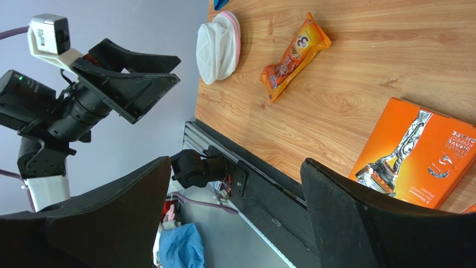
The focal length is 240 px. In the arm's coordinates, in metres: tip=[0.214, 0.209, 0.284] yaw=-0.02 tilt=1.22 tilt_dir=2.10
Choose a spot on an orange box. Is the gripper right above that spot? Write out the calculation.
Orange box: pixel (415, 161)
Where the gripper would land: (404, 151)
Offset right in the picture ≈ 0.011 m
Offset up in the picture ≈ -0.011 m
Picture right, in the arm's axes = (cos(yaw), sin(yaw)) = (cos(-0.02), sin(-0.02)) = (1.000, -0.020)
Picture up, in the arm's axes = (-sin(yaw), cos(yaw)) = (0.020, 1.000)
Move = offset right · picture right + offset up · picture up = 0.011 · (1.000, -0.020) + (-0.011) · (0.020, 1.000) = (0.011, -0.011) m
Target = tip + move = (0.214, 0.209) + (0.011, -0.011) = (0.225, 0.198) m
Length of the move = √(0.011² + (-0.011)²) = 0.016 m
Lined up (within 0.02 m)? 0.016 < 0.02, so yes
